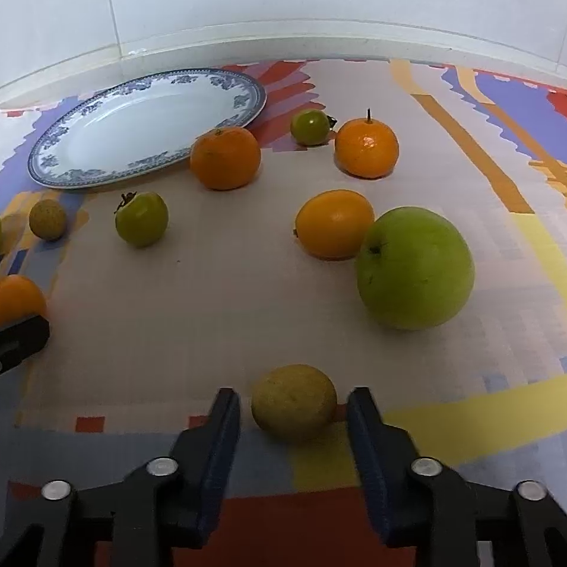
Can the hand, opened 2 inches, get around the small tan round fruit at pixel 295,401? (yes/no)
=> Yes
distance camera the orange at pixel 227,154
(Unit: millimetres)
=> Approximately 188 millimetres
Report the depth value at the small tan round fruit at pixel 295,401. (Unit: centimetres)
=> Approximately 11.0 centimetres
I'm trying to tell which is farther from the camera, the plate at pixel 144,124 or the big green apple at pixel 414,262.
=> The plate
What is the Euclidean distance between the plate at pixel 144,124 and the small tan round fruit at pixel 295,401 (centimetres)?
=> Approximately 27.4 centimetres
